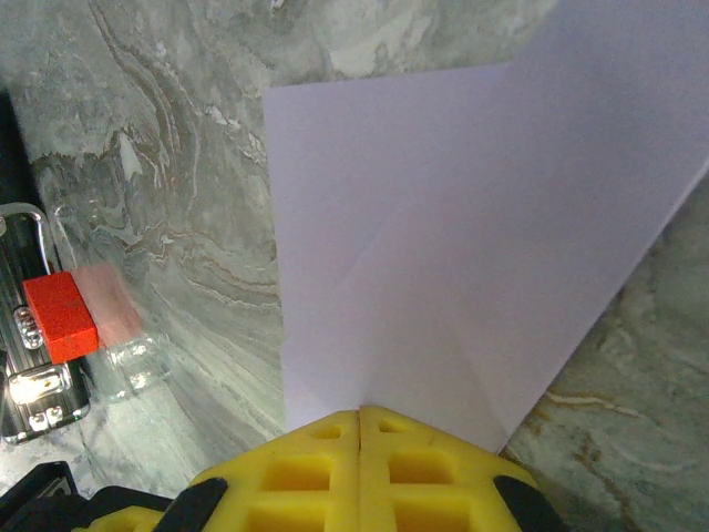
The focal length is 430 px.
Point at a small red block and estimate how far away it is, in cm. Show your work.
Position in the image: (62, 316)
Endpoints: (46, 276), (78, 356)
Apparent size = sqrt((78 - 46)^2 + (356 - 276)^2) = 86 px
Actual size ≈ 6.5 cm
Distance from the camera = focal length * actual size / apparent size = 430 * 6.5 / 86 = 32.5 cm
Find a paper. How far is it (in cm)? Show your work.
Position in the image: (459, 233)
Endpoints: (487, 69), (511, 433)
Apparent size = sqrt((511 - 487)^2 + (433 - 69)^2) = 365 px
Actual size ≈ 5.4 cm
Distance from the camera = focal length * actual size / apparent size = 430 * 5.4 / 365 = 6.4 cm
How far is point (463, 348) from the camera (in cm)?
7.1
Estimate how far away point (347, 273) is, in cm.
8.8
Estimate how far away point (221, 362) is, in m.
0.150
